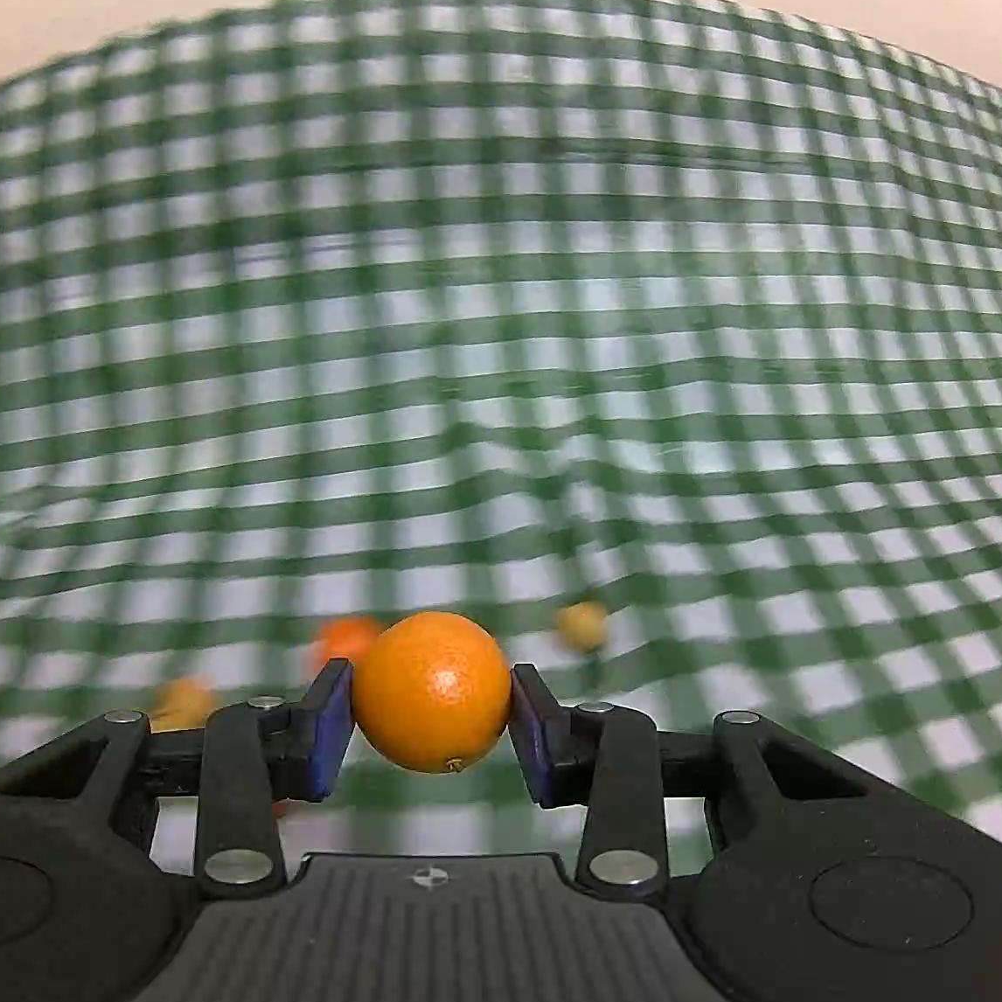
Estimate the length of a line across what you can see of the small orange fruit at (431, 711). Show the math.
Real span ≈ 3.2 cm
Opposite edges: (431, 612), (431, 772)
Span in pixels = 772 - 612 = 160 px
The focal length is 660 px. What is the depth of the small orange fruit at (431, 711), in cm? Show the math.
Distance = focal length · real span / span in pixels = 660 · 3.2 / 160 = 13.2 cm
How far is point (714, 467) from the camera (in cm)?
47.7
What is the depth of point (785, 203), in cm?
53.3
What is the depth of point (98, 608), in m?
0.40
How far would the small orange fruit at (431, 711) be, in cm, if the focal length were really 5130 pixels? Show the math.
Distance = focal length · real span / span in pixels = 5130 · 3.2 / 160 = 102.6 cm
